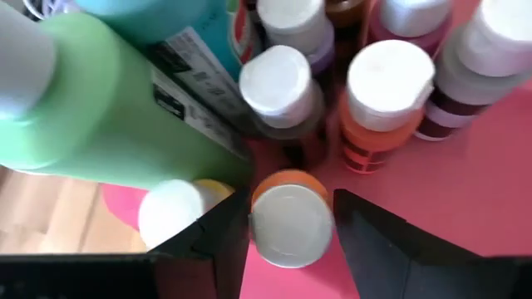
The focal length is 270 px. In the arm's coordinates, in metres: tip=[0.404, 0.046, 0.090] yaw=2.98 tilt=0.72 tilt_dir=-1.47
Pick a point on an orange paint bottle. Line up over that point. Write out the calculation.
Orange paint bottle: at (290, 220)
Spot straight below the gripper: (293, 198)
Gap right in the picture: about 0.001 m
Gap up in the picture: about -0.010 m
Picture right, in the arm's axes = (cos(yaw), sin(yaw)) = (cos(2.98), sin(2.98)) = (-0.987, 0.161)
Picture up, in the arm's axes = (-sin(yaw), cos(yaw)) = (-0.161, -0.987)
Move = gap right * picture right + gap up * picture up = 0.001 * (-0.987, 0.161) + (-0.010) * (-0.161, -0.987) = (0.001, 0.010) m
New position = tip + move = (0.404, 0.046) + (0.001, 0.010) = (0.405, 0.056) m
Length of the move = sqrt(0.001^2 + 0.010^2) = 0.010 m
Lined up to begin with (within 0.02 m)? 0.010 < 0.02, so yes
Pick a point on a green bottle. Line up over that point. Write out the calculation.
Green bottle: at (116, 116)
Spot straight below the gripper: (293, 198)
Gap right in the picture: about -0.041 m
Gap up in the picture: about 0.016 m
Picture right, in the arm's axes = (cos(yaw), sin(yaw)) = (cos(2.98), sin(2.98)) = (-0.987, 0.161)
Picture up, in the arm's axes = (-sin(yaw), cos(yaw)) = (-0.161, -0.987)
Move = gap right * picture right + gap up * picture up = -0.041 * (-0.987, 0.161) + 0.016 * (-0.161, -0.987) = (0.038, -0.022) m
New position = tip + move = (0.404, 0.046) + (0.038, -0.022) = (0.442, 0.024) m
Length of the move = sqrt(0.038^2 + (-0.022)^2) = 0.044 m
Lined up to begin with (within 0.02 m)? 0.044 >= 0.02, so no
